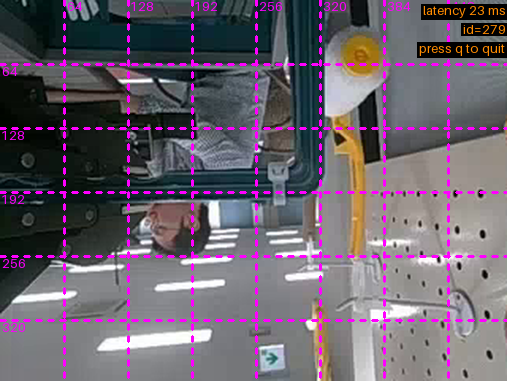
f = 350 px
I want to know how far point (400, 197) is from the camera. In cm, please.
It's roughly 35.5 centimetres from the lens.

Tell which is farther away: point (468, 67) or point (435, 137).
I'd go with point (435, 137).

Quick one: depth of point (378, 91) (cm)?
That's 46.8 centimetres.

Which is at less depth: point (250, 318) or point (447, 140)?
Point (447, 140) is closest.

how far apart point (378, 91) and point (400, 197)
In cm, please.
That's roughly 18.6 centimetres.

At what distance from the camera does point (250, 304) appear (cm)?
It's 346.3 centimetres away.

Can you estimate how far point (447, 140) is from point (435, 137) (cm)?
About 2.3 centimetres, straight-line.

